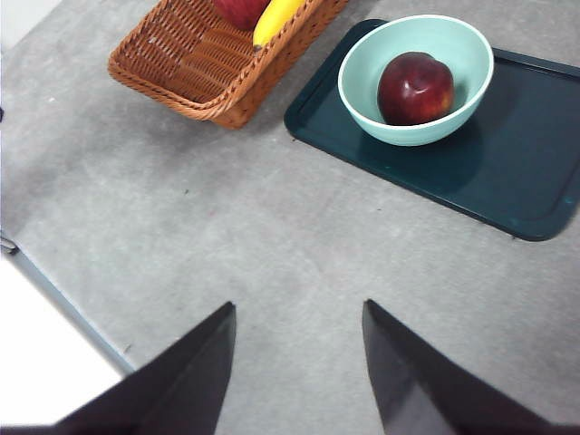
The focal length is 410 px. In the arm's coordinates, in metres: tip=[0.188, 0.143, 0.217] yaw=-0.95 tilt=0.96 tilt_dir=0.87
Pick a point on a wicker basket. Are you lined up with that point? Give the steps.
Wicker basket: at (204, 69)
Where the gripper would land, going straight down: (388, 401)
Offset right in the picture ≈ -0.175 m
Offset up in the picture ≈ 0.364 m
Picture right, in the arm's axes = (cos(yaw), sin(yaw)) = (cos(-0.95), sin(-0.95)) = (0.582, -0.813)
Picture up, in the arm's axes = (-sin(yaw), cos(yaw)) = (0.813, 0.582)
Move = offset right · picture right + offset up · picture up = -0.175 · (0.582, -0.813) + 0.364 · (0.813, 0.582) = (0.194, 0.354) m
Goal = tip + move = (0.188, 0.143) + (0.194, 0.354) = (0.382, 0.497) m
Distance to move = √(0.194² + 0.354²) = 0.404 m
Lined up (within 0.02 m)? 0.404 ≥ 0.02, so no
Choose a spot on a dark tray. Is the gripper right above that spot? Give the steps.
Dark tray: at (508, 171)
Where the gripper would land, going straight down: (388, 401)
Offset right in the picture ≈ 0.113 m
Offset up in the picture ≈ 0.164 m
Picture right, in the arm's axes = (cos(yaw), sin(yaw)) = (cos(-0.95), sin(-0.95)) = (0.582, -0.813)
Picture up, in the arm's axes = (-sin(yaw), cos(yaw)) = (0.813, 0.582)
Move = offset right · picture right + offset up · picture up = 0.113 · (0.582, -0.813) + 0.164 · (0.813, 0.582) = (0.199, 0.004) m
Goal = tip + move = (0.188, 0.143) + (0.199, 0.004) = (0.387, 0.147) m
Distance to move = √(0.199² + 0.004²) = 0.199 m
Lined up (within 0.02 m)? 0.199 ≥ 0.02, so no
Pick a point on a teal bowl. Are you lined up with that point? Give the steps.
Teal bowl: at (415, 135)
Where the gripper would land, going straight down: (388, 401)
Offset right in the picture ≈ 0.047 m
Offset up in the picture ≈ 0.179 m
Picture right, in the arm's axes = (cos(yaw), sin(yaw)) = (cos(-0.95), sin(-0.95)) = (0.582, -0.813)
Picture up, in the arm's axes = (-sin(yaw), cos(yaw)) = (0.813, 0.582)
Move = offset right · picture right + offset up · picture up = 0.047 · (0.582, -0.813) + 0.179 · (0.813, 0.582) = (0.173, 0.066) m
Goal = tip + move = (0.188, 0.143) + (0.173, 0.066) = (0.361, 0.209) m
Distance to move = √(0.173² + 0.066²) = 0.185 m
Lined up (within 0.02 m)? 0.185 ≥ 0.02, so no
